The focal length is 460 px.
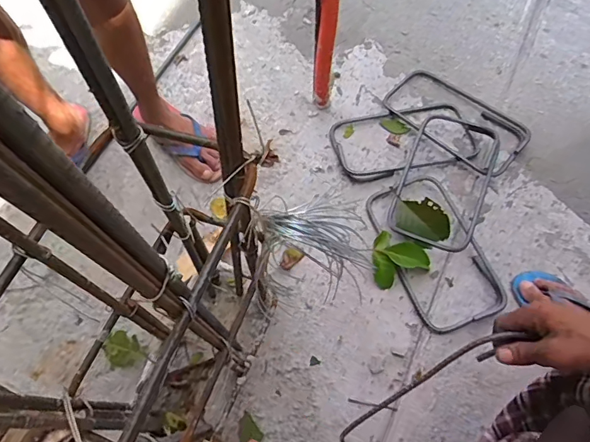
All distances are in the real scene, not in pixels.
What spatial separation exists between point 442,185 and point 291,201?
1.026ft

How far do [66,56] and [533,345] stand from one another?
1.134 metres

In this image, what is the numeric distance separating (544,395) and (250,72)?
86.8 cm

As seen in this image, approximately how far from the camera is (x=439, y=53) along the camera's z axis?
1.095 m

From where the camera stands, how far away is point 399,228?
2.874 ft

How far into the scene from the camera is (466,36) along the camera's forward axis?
112.6 cm

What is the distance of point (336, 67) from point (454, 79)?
0.900ft

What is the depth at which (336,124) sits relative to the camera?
0.997 m

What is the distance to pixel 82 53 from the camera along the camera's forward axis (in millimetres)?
326

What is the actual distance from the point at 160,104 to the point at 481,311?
28.54 inches

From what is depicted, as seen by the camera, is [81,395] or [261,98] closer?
[81,395]

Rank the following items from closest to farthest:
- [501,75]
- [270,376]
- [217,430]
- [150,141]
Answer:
[217,430], [270,376], [150,141], [501,75]

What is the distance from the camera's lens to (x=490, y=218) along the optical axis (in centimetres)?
91.6

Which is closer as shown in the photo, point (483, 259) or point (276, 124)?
point (483, 259)

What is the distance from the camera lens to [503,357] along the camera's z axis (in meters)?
0.476

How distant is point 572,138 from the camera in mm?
999

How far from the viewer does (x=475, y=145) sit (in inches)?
39.10

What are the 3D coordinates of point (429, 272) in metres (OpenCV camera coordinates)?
(0.254, 0.098, 0.860)

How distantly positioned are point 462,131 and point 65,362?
907mm

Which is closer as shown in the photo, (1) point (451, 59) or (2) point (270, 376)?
(2) point (270, 376)

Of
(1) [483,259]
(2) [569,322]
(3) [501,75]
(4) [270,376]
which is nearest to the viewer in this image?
(2) [569,322]

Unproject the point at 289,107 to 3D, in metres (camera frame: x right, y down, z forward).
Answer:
(-0.014, -0.256, 1.031)

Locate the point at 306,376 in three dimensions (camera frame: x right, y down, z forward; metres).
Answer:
(0.020, 0.269, 0.787)
